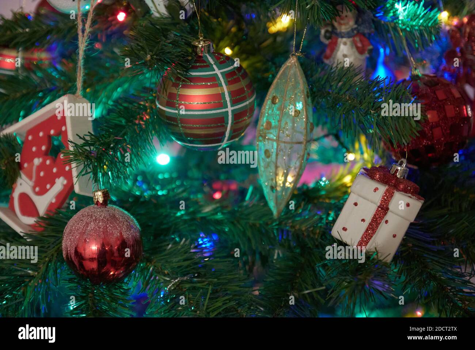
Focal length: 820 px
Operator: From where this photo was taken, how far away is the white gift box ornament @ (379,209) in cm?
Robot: about 68.3 centimetres
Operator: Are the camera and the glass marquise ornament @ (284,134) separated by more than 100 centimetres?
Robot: no
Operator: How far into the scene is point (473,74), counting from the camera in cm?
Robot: about 76.0 centimetres
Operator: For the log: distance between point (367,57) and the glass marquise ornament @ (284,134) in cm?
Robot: about 15.0 centimetres
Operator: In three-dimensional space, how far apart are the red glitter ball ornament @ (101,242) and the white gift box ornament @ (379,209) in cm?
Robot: about 22.9 centimetres
